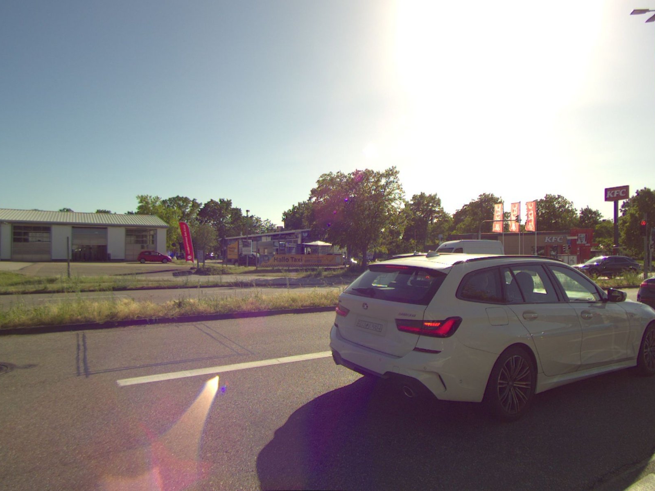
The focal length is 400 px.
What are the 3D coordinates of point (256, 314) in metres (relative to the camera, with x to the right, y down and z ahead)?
(-1.55, 1.46, 8.79)

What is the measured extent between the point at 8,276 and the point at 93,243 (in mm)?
32567

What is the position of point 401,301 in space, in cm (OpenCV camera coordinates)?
(63, 46, 350)

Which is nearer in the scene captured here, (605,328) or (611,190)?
(605,328)

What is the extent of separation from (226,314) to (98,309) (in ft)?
8.25

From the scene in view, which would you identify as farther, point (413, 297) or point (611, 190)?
point (611, 190)

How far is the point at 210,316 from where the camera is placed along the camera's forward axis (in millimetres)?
8598

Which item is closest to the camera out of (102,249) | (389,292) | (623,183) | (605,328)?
(389,292)

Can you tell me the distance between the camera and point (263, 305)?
369 inches

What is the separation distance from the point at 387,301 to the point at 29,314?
6827 millimetres

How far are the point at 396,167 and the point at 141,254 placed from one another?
104 ft

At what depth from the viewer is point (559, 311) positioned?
4166mm

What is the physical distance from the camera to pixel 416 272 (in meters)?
3.74

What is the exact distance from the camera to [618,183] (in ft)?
267

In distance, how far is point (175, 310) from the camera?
327 inches

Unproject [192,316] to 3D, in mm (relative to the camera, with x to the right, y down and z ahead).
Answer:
(-2841, 1431, 8328)

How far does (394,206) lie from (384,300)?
2986 centimetres

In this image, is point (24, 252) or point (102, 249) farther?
point (102, 249)

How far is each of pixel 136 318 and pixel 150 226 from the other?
50125 mm

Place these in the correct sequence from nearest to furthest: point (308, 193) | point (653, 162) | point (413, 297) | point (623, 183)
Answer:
point (413, 297) < point (653, 162) < point (308, 193) < point (623, 183)

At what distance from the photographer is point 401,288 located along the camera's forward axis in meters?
3.64

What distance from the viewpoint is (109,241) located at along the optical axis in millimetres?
50442

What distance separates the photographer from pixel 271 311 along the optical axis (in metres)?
9.22
